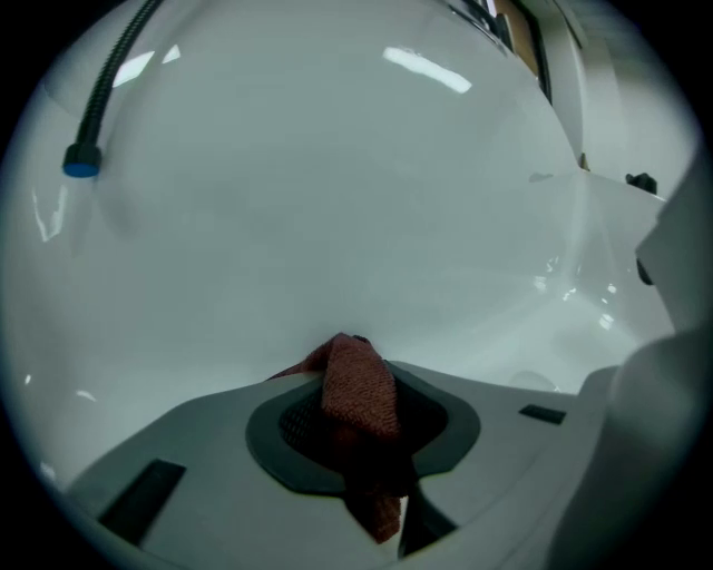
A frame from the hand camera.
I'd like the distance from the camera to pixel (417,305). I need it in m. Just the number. 0.111
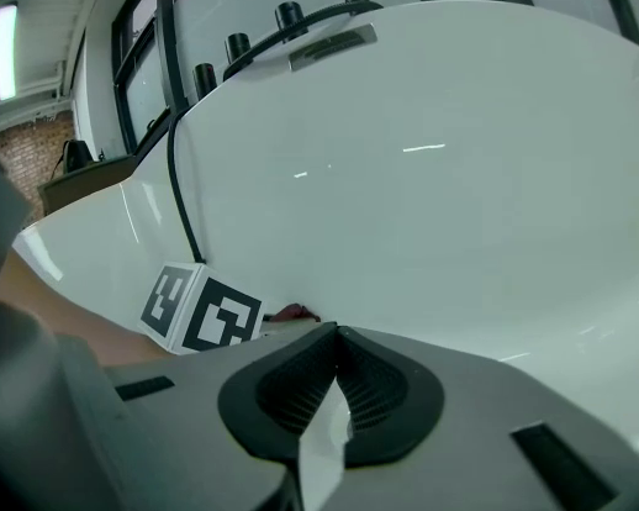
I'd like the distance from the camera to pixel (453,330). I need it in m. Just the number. 0.204
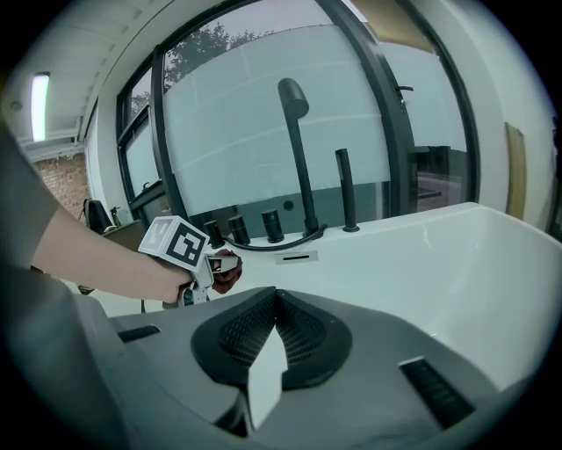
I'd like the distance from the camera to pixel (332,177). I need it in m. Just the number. 0.731
